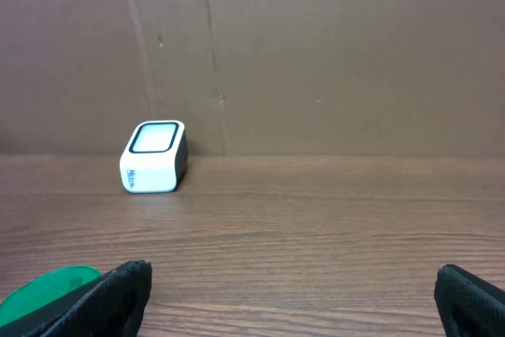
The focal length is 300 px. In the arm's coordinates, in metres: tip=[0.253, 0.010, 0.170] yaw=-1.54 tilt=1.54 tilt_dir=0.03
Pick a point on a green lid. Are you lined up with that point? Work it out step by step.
Green lid: at (63, 280)
Going straight down, the gripper lands: below the picture
Gap right in the picture: about -0.176 m
Gap up in the picture: about 0.093 m
Picture right, in the arm's axes = (cos(yaw), sin(yaw)) = (cos(-1.54), sin(-1.54)) = (0.031, -1.000)
Picture up, in the arm's axes = (-sin(yaw), cos(yaw)) = (1.000, 0.031)
Move = gap right * picture right + gap up * picture up = -0.176 * (0.031, -1.000) + 0.093 * (1.000, 0.031) = (0.088, 0.179) m
Goal = tip + move = (0.253, 0.010) + (0.088, 0.179) = (0.341, 0.189) m
Length of the move = sqrt(0.088^2 + 0.179^2) = 0.199 m
Lined up (within 0.02 m)? 0.199 >= 0.02, so no
